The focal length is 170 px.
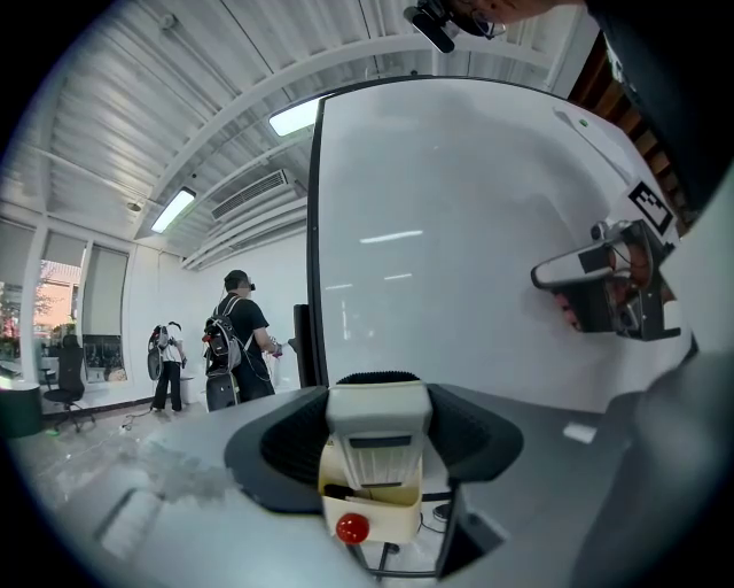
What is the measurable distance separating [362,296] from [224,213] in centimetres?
245.3

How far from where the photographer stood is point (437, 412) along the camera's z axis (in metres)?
0.069

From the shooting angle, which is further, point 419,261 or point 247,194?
point 247,194

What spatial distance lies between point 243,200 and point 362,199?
2.130 metres

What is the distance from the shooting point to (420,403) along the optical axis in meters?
0.070

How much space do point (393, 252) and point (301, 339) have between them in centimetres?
17.1

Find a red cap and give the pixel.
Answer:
[352,528]

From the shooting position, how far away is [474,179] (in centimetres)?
21.9

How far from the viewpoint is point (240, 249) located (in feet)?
6.760

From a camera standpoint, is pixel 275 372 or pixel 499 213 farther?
pixel 275 372

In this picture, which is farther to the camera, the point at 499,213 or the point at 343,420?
the point at 499,213

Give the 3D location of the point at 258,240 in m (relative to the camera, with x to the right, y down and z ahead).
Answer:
(-1.509, -0.751, 2.023)

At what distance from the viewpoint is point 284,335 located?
192.8cm

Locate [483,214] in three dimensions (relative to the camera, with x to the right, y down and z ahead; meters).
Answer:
(0.164, -0.121, 0.214)

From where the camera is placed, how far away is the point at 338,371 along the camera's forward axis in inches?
8.59

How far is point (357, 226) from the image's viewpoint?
0.239 metres

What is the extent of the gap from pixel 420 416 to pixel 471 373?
0.180m

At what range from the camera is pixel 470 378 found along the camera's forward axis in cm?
19.9
